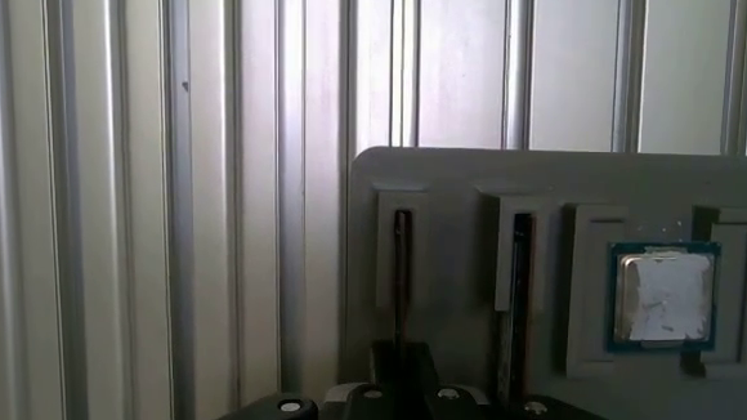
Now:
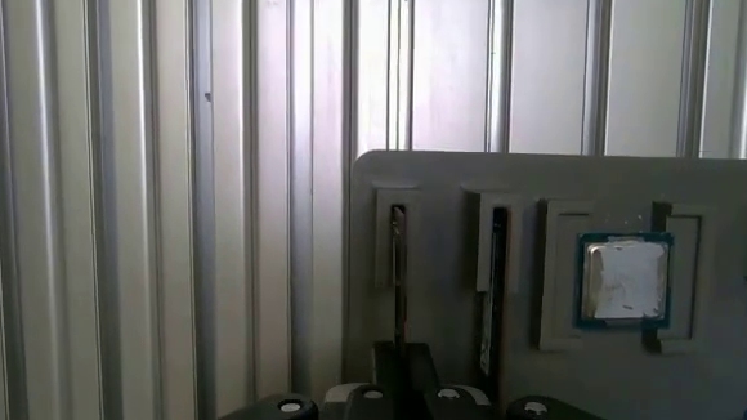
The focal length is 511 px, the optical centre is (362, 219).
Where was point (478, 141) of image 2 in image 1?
[494, 132]
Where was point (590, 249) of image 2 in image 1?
[624, 261]
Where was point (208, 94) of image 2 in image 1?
[185, 83]
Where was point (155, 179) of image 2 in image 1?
[125, 180]
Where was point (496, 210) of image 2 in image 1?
[518, 217]
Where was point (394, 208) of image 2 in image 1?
[399, 213]
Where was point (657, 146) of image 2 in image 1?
[698, 140]
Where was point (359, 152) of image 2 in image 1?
[359, 148]
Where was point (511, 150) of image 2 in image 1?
[532, 144]
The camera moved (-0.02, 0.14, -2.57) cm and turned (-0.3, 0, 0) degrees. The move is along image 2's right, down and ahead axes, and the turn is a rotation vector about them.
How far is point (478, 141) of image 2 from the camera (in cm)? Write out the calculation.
Match in image 1: (494, 132)
Lens distortion: small
With the camera's turn undone = (494, 132) rotated by (0.3, 0, 0) degrees = (494, 129)
Shift in x = 494 - 478 = 16 px
Pixels from centre = 494 - 362 = 132 px
Depth = (focal length × move right - pixels from centre × move ahead) / shift = (511 × (-0.02) - 132 × (-2.57)) / 16 = (-10.22 - (-339.24)) / 16 = 329.02 / 16 = 20.6 cm
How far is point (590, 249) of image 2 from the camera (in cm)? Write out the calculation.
Match in image 1: (624, 261)
Lens distortion: small
With the camera's turn undone = (624, 261) rotated by (0.3, 0, 0) degrees = (624, 258)
Shift in x = 624 - 590 = 34 px
Pixels from centre = 624 - 362 = 262 px
Depth = (focal length × move right - pixels from centre × move ahead) / shift = (511 × (-0.02) - 262 × (-2.57)) / 34 = (-10.22 - (-673.34)) / 34 = 663.12 / 34 = 19.5 cm
